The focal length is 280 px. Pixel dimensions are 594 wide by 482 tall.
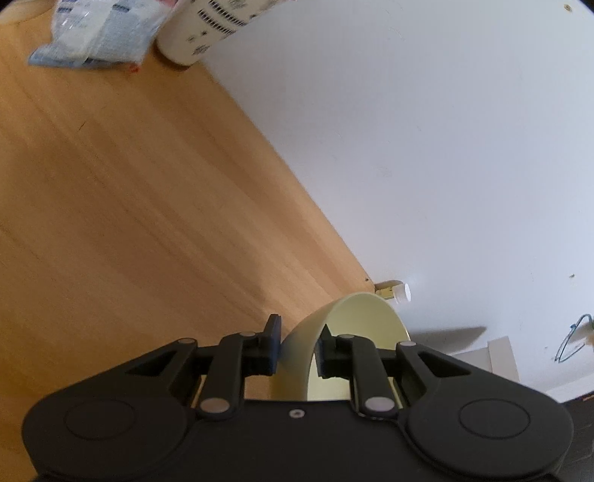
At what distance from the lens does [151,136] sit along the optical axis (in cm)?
23.6

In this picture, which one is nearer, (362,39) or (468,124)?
(362,39)

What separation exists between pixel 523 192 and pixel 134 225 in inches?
21.21

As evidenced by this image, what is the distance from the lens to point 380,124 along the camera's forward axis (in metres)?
0.357

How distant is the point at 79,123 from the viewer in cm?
17.2

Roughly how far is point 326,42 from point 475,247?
43.5 cm

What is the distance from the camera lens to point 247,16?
22.9cm

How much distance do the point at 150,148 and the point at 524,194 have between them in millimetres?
537

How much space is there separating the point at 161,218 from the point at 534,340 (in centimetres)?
106.7

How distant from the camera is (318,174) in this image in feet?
1.426

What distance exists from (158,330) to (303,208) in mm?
295

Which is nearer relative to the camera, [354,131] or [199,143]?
[199,143]

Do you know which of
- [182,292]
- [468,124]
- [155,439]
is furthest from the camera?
[468,124]

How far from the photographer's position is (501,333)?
0.655 meters

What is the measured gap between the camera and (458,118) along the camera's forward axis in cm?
31.9

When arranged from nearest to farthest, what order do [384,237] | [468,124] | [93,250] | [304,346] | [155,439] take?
[155,439]
[304,346]
[93,250]
[468,124]
[384,237]

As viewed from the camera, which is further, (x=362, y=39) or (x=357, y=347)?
(x=362, y=39)

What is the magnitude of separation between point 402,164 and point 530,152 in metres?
0.219

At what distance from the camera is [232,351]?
0.278 feet

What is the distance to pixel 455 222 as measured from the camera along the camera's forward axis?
440 millimetres

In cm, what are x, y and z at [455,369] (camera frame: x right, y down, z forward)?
(4.9, 3.9, 7.1)

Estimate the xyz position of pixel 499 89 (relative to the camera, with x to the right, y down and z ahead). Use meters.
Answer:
(0.270, -0.207, 0.267)

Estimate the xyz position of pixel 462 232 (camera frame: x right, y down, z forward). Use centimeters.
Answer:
(29.8, -1.7, 45.2)
